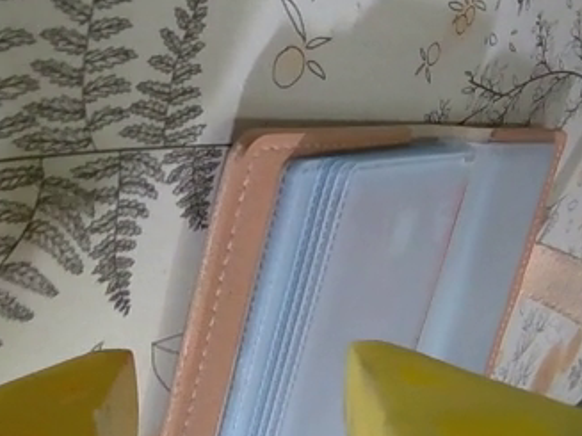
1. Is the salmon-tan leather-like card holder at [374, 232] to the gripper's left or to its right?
right
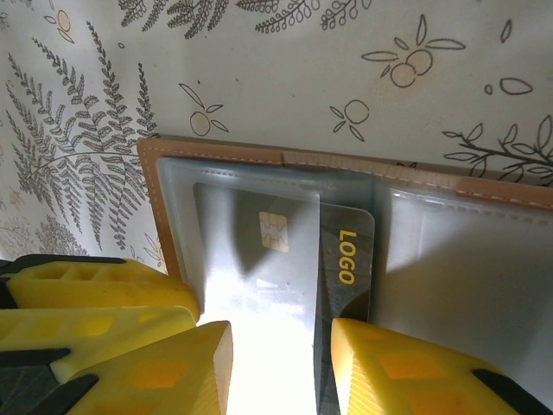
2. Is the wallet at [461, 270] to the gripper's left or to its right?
right
